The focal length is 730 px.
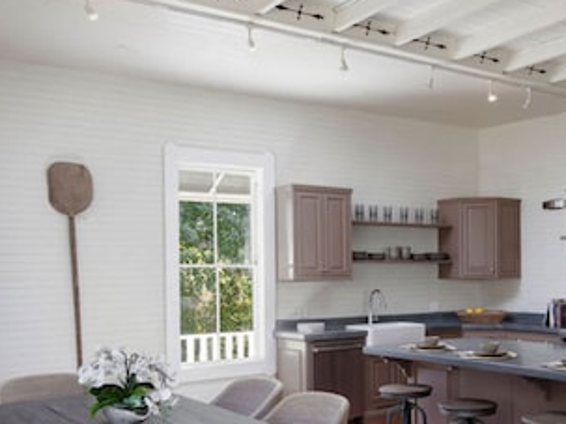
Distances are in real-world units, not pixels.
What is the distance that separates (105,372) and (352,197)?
4.77 meters

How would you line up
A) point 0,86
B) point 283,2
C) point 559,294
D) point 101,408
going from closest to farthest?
1. point 101,408
2. point 283,2
3. point 0,86
4. point 559,294

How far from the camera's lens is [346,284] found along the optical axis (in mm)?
7818

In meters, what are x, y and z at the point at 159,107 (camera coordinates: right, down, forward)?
(-1.07, -0.92, 6.94)

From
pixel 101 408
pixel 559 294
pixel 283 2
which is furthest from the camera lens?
pixel 559 294

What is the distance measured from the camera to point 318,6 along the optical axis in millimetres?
5300

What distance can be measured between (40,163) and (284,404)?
3431mm

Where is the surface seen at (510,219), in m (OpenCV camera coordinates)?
(2.59, 0.07, 8.10)

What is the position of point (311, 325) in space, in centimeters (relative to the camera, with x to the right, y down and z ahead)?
(28, 113, 720)

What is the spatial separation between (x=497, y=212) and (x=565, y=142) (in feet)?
3.42

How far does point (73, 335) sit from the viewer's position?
6328 millimetres

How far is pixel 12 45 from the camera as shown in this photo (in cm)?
590

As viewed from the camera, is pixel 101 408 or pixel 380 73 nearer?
pixel 101 408

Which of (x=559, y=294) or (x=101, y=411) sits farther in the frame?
(x=559, y=294)

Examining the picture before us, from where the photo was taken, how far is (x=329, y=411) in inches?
142

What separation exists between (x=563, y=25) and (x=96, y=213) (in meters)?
4.11

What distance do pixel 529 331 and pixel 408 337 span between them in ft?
4.29

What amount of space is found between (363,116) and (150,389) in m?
5.27

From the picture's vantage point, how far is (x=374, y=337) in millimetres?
6934

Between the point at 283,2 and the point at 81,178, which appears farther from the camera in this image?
the point at 81,178

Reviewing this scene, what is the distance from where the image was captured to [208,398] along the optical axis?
6941 mm

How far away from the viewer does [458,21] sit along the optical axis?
5.39m

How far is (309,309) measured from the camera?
7.57m
